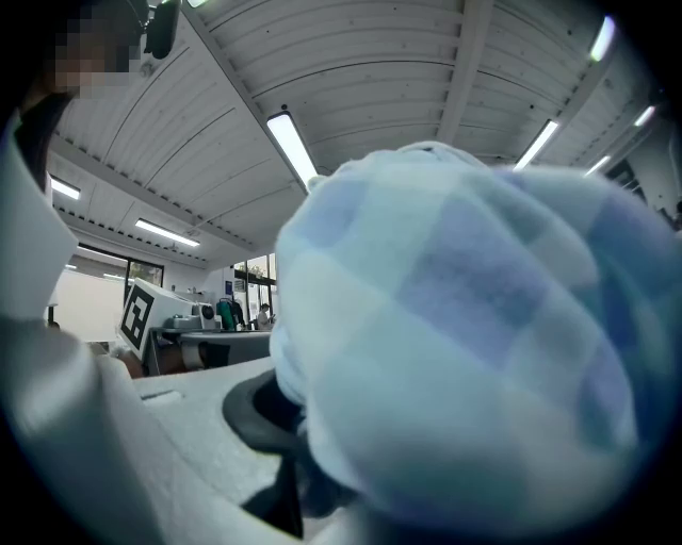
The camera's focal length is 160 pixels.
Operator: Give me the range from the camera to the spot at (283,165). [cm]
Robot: Approx. 170.3 cm
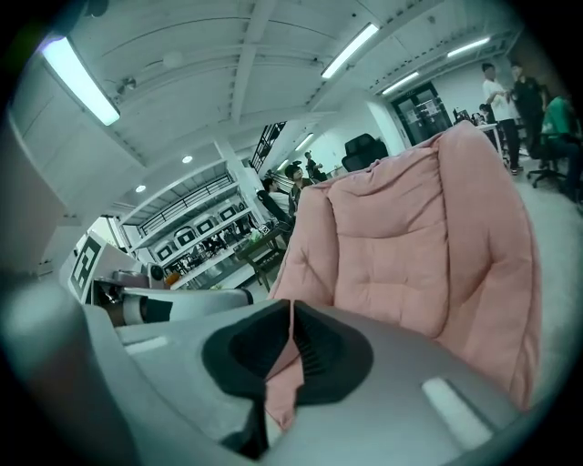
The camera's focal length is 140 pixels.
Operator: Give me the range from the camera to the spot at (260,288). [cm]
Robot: Approx. 209.7 cm
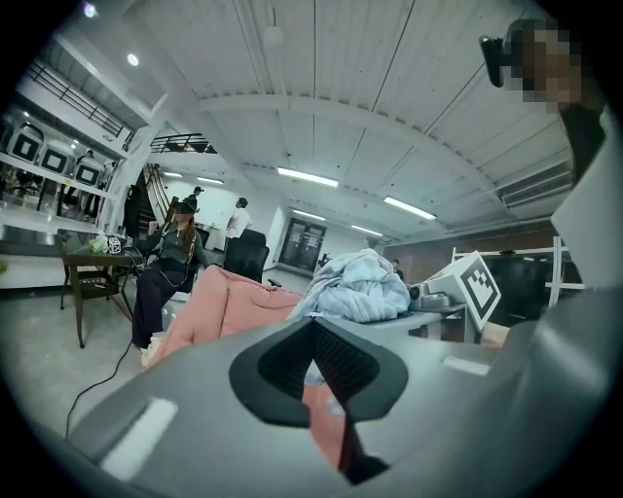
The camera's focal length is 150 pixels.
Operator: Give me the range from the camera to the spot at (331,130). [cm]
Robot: Approx. 190.0 cm
